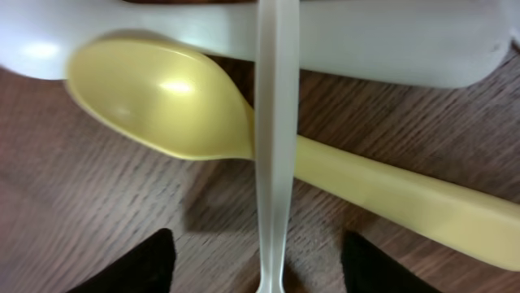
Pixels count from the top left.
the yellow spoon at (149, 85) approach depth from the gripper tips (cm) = 0.6
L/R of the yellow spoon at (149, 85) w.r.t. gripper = left
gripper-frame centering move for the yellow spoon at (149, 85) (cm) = left: 3.2; up: 5.5
